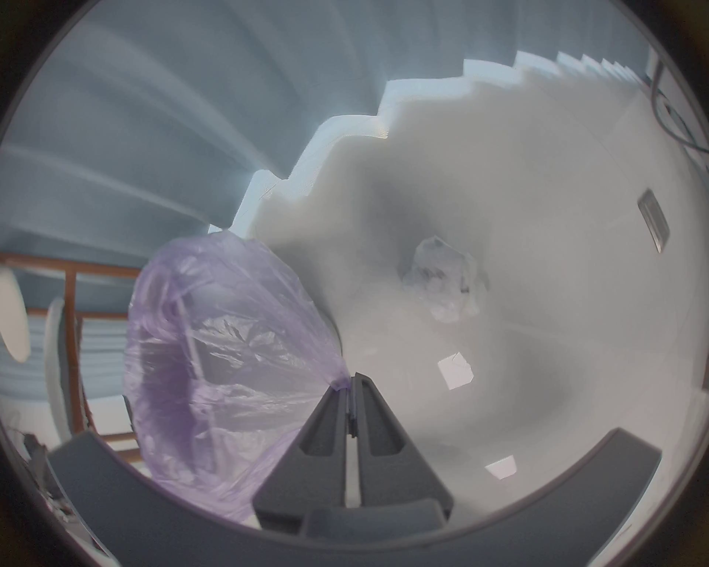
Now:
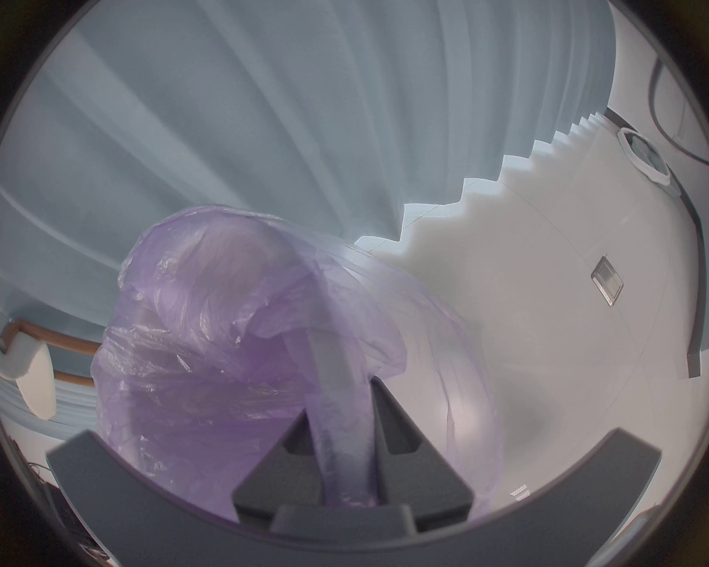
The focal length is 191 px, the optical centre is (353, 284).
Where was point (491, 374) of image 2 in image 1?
[501, 303]
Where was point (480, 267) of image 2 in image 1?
[488, 148]
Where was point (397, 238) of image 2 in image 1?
[374, 112]
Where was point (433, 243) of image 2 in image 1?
[421, 119]
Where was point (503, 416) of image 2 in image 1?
[511, 373]
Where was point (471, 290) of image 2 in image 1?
[475, 174]
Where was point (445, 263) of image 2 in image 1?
[437, 140]
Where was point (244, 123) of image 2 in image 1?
out of view
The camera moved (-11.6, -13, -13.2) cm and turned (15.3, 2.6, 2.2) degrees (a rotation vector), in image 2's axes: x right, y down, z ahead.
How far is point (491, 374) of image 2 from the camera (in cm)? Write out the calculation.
In image 1: (501, 303)
Lens distortion: too large to triangulate
Depth ≈ 36.5 cm
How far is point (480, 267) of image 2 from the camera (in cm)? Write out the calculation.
In image 1: (488, 148)
Lens distortion: too large to triangulate
Depth ≈ 45.1 cm
